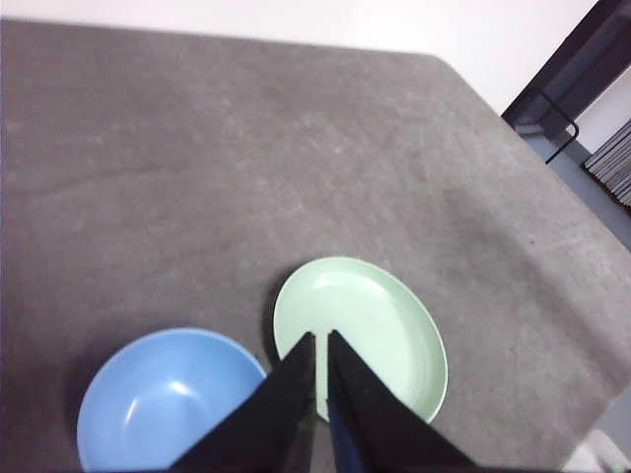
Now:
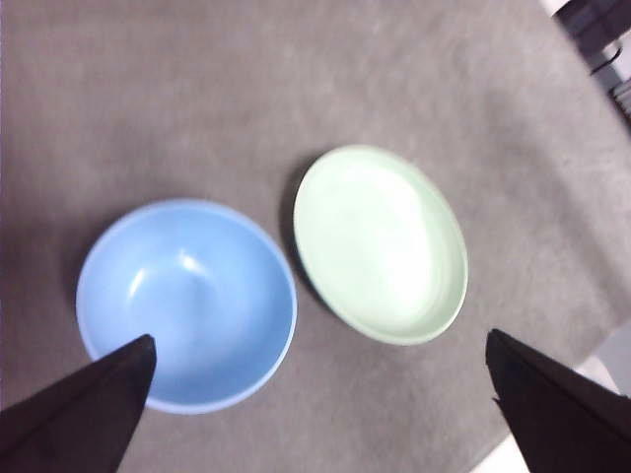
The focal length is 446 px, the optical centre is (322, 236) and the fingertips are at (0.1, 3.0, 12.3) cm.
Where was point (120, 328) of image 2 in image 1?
[117, 455]
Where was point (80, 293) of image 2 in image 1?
[80, 427]
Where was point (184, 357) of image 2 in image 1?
out of view
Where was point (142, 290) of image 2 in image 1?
[136, 416]
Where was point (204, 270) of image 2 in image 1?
[191, 390]
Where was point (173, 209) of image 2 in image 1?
[160, 339]
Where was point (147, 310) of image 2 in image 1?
[141, 436]
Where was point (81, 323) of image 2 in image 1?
[82, 456]
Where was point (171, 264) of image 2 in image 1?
[161, 389]
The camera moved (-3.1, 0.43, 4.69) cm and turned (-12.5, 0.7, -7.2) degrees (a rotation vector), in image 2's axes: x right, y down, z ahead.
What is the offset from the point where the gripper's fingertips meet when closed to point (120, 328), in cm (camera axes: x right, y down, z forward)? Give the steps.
Same point in image 1: (117, 455)
Lens distortion: small
Corrected for the turn = (117, 455) rotated by (12.5, -0.7, 7.2) degrees = (107, 320)
Shift in x = 107 - 120 = -13 px
Pixels from centre = 107 - 322 = -215 px
Depth = (focal length · move right - pixels from centre · move ahead) / shift = (446 · (-3.1) - (-215) · 4.69) / (-13) = (-1382.6 - (-1008.35)) / (-13) = -374.25 / (-13) = 28.8 cm
Right of the camera = (x - centre x) · depth / focal length = (120 - 322) · 28.8 / 446 = -13.0 cm
Down from the camera = (y - centre y) · depth / focal length = (328 - 236) · 28.8 / 446 = 5.9 cm
From the fingertips = (right, down, depth) - fingertips = (-13.0, 5.9, 28.8) - (0.1, 3.0, 12.3) = (-13.1, 2.9, 16.5) cm
Between the fingers? no
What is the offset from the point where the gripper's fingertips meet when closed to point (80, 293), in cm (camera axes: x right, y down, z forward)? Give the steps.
Same point in image 1: (80, 427)
Lens distortion: small
Corrected for the turn = (80, 427) rotated by (12.5, -0.7, 7.2) degrees = (72, 292)
Shift in x = 72 - 80 = -8 px, too small to triangulate
Depth ≈ 25.7 cm
Right of the camera ≈ -13.8 cm
Down from the camera ≈ 3.2 cm
From the fingertips = (right, down, depth) - fingertips = (-13.8, 3.2, 25.7) - (0.1, 3.0, 12.3) = (-13.9, 0.2, 13.4) cm
Between the fingers? no
